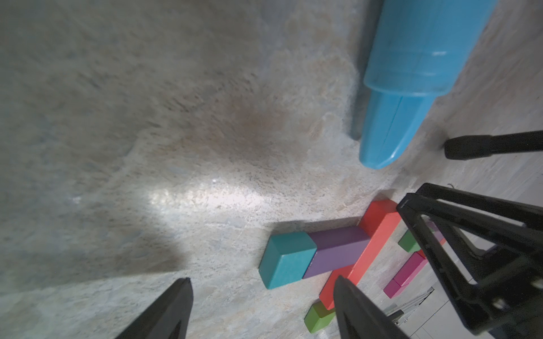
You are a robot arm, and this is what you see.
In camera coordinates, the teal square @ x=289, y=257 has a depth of one hundred twelve millimetres.
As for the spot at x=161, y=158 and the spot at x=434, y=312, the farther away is the spot at x=434, y=312.
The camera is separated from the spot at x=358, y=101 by ninety-five millimetres.
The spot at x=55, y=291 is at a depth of seventy-five millimetres.
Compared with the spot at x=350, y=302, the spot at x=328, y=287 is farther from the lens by one hundred seventeen millimetres.
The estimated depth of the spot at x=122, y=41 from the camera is fifty millimetres.
